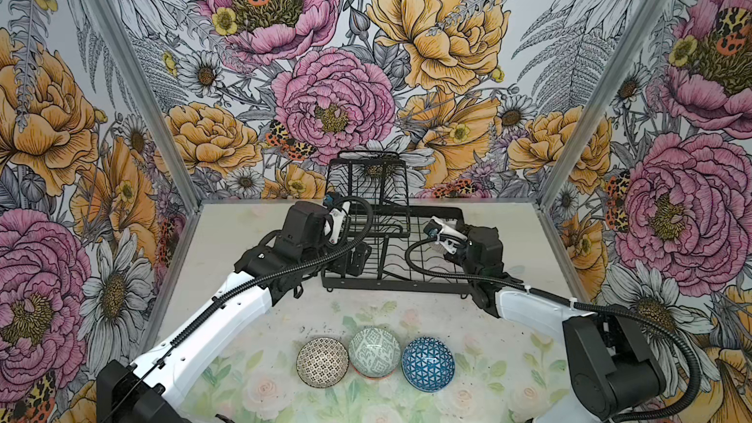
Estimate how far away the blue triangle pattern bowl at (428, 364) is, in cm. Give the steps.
Physical size: about 11.9 cm
Opposite edges: (408, 344), (448, 383)
Size in pixels = sqrt((448 - 408)^2 + (383 - 344)^2) = 56 px
Focal length: about 370 px
Depth = focal length * physical size / size in pixels = 370 * 11.9 / 56 = 78.6 cm
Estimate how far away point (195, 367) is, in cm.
44.9
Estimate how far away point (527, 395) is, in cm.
84.2
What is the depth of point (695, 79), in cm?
73.0
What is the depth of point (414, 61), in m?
0.925
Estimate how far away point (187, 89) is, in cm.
97.6
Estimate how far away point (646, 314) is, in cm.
85.2
